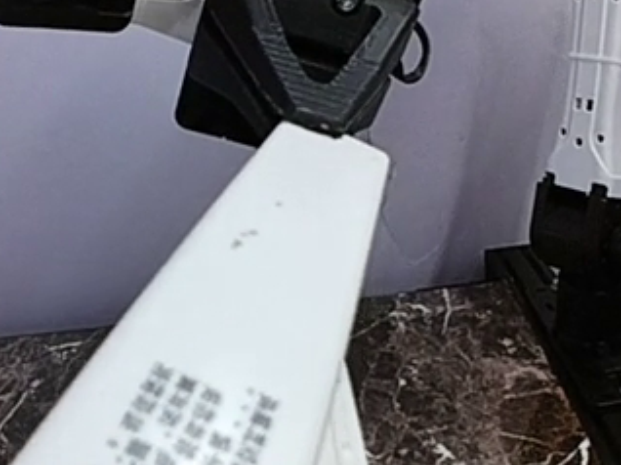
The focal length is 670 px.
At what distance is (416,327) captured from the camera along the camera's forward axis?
636 mm

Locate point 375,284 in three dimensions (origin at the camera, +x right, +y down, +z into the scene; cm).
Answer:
(7.7, 6.1, 79.0)

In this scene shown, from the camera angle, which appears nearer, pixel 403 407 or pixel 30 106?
pixel 403 407

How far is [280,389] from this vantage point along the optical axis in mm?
75

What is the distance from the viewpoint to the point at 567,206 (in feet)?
1.616

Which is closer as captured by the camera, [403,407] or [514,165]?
[403,407]

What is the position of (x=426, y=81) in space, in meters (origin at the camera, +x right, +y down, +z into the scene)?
(0.125, -0.162, 0.701)

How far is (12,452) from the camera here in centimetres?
51.8

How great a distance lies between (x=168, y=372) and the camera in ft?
0.231

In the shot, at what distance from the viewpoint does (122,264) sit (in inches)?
30.55

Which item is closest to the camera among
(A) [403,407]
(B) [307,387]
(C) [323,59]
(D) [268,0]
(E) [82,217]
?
(B) [307,387]

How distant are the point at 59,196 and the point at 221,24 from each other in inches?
24.28

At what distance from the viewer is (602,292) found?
50.9 centimetres

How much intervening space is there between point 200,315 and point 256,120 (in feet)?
0.330

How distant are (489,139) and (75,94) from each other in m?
0.461

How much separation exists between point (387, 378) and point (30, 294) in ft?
1.576

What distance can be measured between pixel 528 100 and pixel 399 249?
0.225 meters

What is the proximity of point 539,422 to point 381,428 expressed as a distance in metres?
0.123

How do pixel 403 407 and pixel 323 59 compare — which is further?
pixel 403 407

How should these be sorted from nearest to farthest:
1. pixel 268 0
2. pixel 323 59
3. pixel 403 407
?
pixel 268 0, pixel 323 59, pixel 403 407

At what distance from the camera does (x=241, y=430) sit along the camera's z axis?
67mm

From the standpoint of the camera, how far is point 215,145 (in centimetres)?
72.5

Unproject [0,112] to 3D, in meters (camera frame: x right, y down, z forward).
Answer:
(-0.354, -0.142, 0.709)
